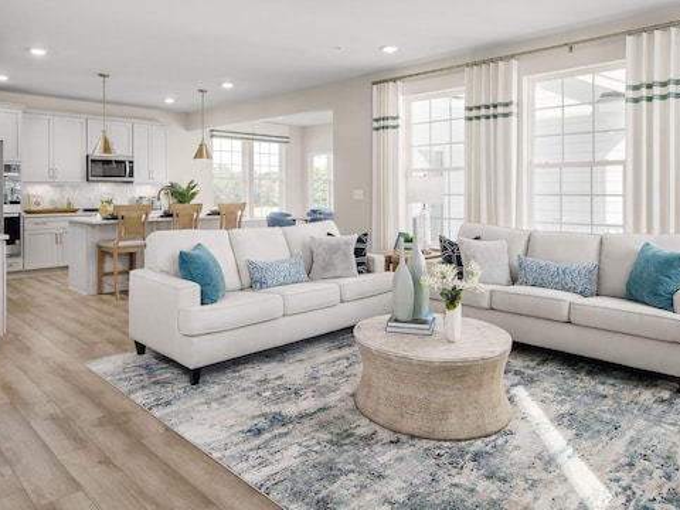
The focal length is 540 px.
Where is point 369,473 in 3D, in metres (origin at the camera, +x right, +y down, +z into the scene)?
(0.12, 0.95, 2.36)

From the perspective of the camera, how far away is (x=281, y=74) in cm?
661

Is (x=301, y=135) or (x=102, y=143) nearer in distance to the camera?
(x=102, y=143)

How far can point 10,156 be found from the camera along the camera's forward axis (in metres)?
7.38

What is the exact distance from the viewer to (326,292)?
4264mm

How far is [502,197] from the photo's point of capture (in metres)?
5.47

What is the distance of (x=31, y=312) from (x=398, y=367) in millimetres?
4282

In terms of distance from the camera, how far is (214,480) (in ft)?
7.49

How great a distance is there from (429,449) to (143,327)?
7.29 feet

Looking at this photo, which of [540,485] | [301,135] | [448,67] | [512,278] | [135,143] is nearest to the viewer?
[540,485]

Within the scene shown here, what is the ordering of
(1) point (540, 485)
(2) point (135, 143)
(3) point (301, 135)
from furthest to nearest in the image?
1. (3) point (301, 135)
2. (2) point (135, 143)
3. (1) point (540, 485)

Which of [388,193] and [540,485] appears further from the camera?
[388,193]

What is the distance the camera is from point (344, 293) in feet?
14.6

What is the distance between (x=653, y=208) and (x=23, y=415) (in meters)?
4.75

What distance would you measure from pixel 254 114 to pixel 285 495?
7028 millimetres

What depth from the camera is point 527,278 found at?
4448 mm

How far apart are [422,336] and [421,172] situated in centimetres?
366

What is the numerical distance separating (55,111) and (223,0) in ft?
16.7

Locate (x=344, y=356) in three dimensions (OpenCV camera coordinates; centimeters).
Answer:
(3, 76, 407)

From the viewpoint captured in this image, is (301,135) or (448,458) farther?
(301,135)

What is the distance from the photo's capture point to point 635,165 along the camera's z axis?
4.65 meters

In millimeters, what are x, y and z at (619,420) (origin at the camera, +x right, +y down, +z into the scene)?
(1494, 885, 3020)

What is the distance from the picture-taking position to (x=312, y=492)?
7.23ft
